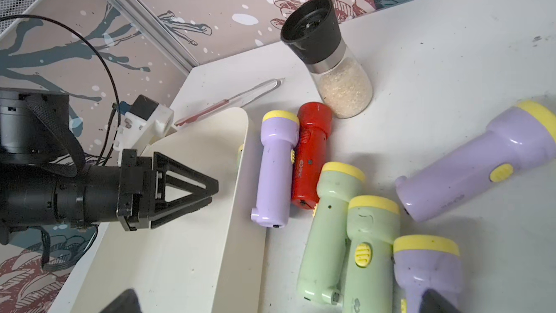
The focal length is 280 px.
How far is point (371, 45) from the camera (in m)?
0.412
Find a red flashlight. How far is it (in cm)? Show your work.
Pixel: (313, 113)
Opposite edges: (308, 208), (316, 102)
Span in pixels = √((316 − 308)² + (208 − 102)²) = 106 px
Real span ≈ 12.2 cm
Distance = focal length × real span ÷ span in pixels = 280 × 12.2 ÷ 106 = 32.2 cm
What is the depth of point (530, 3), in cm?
30.4
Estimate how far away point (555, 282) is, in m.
0.187
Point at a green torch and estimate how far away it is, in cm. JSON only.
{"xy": [374, 213], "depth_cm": 23.6}
